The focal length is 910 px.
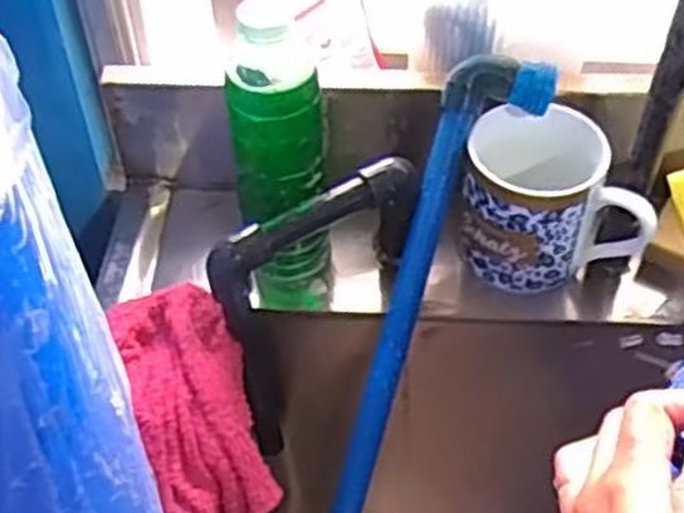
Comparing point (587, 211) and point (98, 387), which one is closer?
point (98, 387)

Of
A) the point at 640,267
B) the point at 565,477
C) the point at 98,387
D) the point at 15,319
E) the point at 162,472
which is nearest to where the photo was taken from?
the point at 15,319

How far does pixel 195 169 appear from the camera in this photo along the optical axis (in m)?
0.703

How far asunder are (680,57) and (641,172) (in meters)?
0.090

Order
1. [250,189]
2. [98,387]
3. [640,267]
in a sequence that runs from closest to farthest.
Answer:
[98,387] → [250,189] → [640,267]

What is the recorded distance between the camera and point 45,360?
0.823 feet

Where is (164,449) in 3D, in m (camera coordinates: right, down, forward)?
(-0.105, 0.114, 0.539)

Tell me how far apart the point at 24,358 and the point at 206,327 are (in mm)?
360

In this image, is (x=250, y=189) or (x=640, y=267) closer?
(x=250, y=189)

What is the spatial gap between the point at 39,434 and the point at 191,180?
46.4 cm

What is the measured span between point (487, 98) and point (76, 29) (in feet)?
0.988

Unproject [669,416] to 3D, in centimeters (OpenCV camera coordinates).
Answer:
(12.7, 6.2, 35.6)

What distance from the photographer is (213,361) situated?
0.577 meters

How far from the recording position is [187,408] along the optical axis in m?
0.548

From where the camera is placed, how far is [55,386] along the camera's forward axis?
0.259 metres

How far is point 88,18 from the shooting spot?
2.180ft

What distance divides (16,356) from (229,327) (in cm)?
36.8

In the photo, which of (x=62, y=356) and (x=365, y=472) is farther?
(x=365, y=472)

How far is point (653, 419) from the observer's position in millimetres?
354

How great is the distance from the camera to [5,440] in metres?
0.239

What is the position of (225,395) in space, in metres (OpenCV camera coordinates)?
(-0.071, 0.085, 0.558)

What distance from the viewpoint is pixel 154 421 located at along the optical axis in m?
0.542

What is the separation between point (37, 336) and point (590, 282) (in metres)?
0.489
